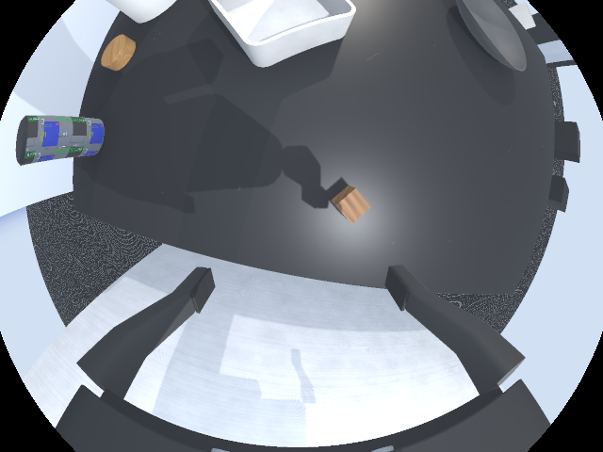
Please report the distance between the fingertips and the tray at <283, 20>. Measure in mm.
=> 257
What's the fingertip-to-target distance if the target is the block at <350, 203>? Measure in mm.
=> 94
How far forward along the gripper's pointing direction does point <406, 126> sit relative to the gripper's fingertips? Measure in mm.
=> 102
